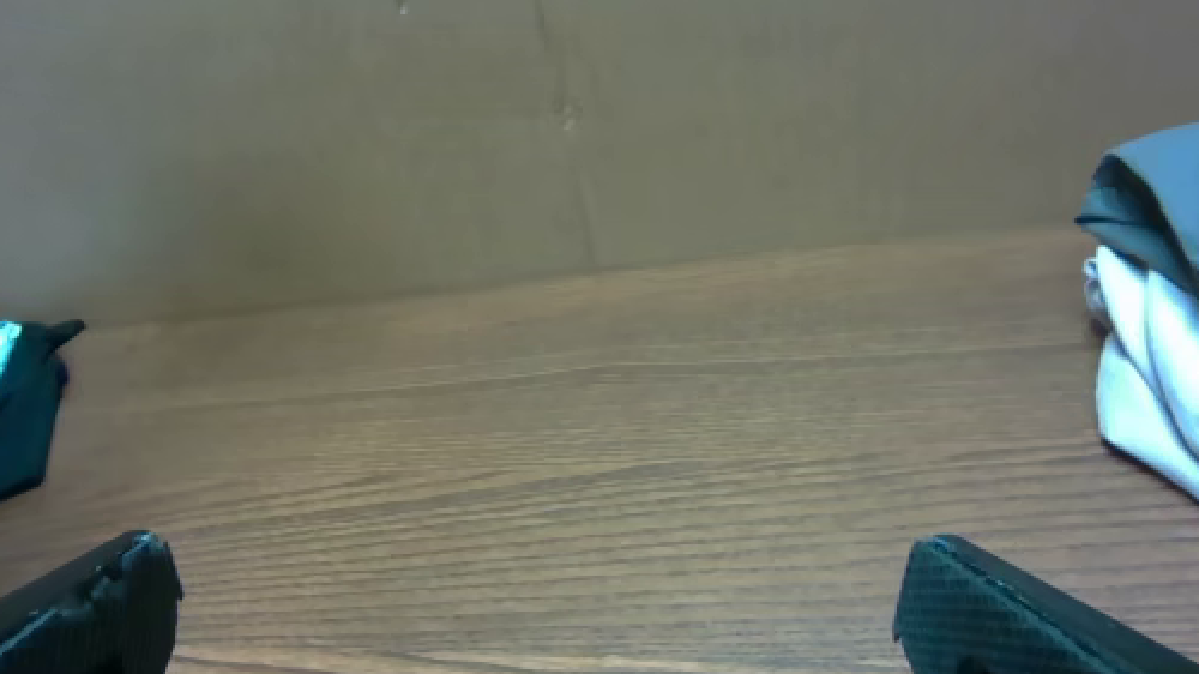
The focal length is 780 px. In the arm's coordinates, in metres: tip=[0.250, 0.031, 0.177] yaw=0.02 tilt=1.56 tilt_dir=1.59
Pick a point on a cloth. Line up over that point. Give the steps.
Cloth: pixel (1197, 411)
Spot straight below the gripper: below the image
Offset right in the image ≈ 0.237 m
Offset up in the image ≈ 0.188 m
Image right, in the arm's axes = (cos(yaw), sin(yaw)) = (cos(0.02), sin(0.02)) = (1.000, 0.020)
Image up, in the arm's axes = (-sin(yaw), cos(yaw)) = (-0.020, 1.000)
Move = offset right · image right + offset up · image up = 0.237 · (1.000, 0.020) + 0.188 · (-0.020, 1.000) = (0.233, 0.193) m
New position = tip + move = (0.250, 0.031) + (0.233, 0.193) = (0.483, 0.224) m
Length of the move = √(0.233² + 0.193²) = 0.303 m
Lined up before the move (within 0.02 m)? 0.303 ≥ 0.02, so no
